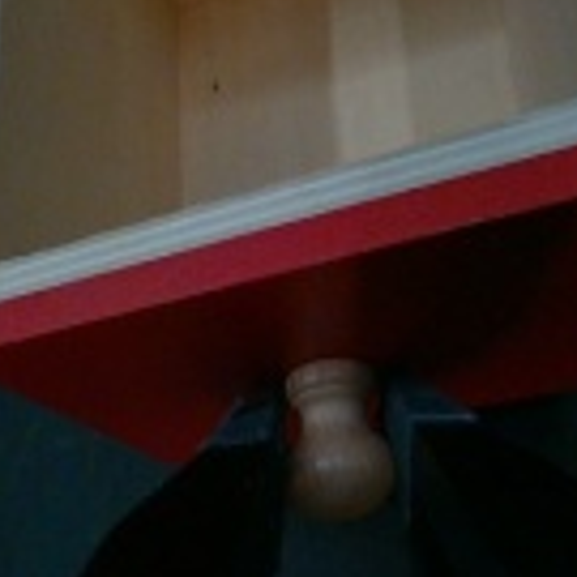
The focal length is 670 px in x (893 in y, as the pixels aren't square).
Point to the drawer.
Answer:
(301, 143)

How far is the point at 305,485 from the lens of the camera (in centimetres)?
12.1

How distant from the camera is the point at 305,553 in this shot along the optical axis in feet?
0.620

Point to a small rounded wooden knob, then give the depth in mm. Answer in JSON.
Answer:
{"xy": [335, 446], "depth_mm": 121}

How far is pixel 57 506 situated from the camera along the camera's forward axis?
0.704 feet

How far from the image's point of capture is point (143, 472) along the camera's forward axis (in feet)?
0.684

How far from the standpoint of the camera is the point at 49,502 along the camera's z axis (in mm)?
216

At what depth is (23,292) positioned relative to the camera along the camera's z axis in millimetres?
111
